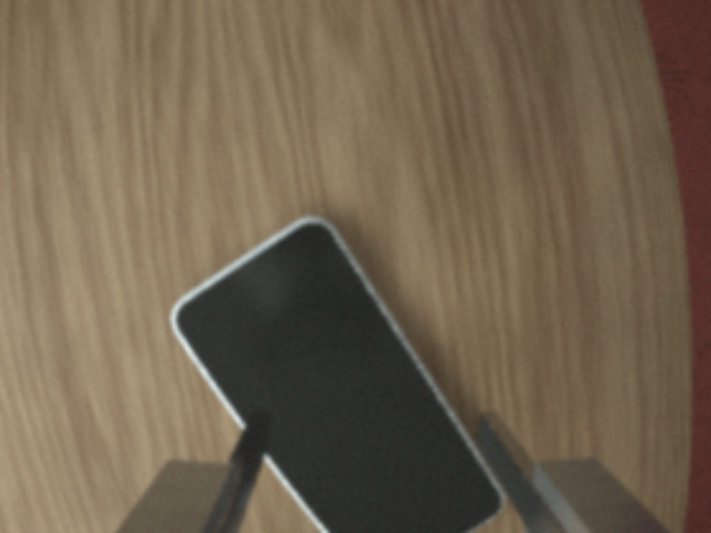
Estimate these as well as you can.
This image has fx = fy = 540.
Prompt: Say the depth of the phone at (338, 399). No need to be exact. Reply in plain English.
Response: I'd say 210 millimeters.

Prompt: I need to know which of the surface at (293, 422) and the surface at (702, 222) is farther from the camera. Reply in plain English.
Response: That would be the surface at (702, 222).

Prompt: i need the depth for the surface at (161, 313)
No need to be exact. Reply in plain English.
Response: The depth is 210 millimeters.

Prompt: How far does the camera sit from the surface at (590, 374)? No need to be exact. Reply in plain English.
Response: 226 millimeters.

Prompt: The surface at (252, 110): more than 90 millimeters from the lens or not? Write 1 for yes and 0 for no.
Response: 1

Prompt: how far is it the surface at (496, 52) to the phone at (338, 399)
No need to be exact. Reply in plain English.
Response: Estimated: 159 millimeters.

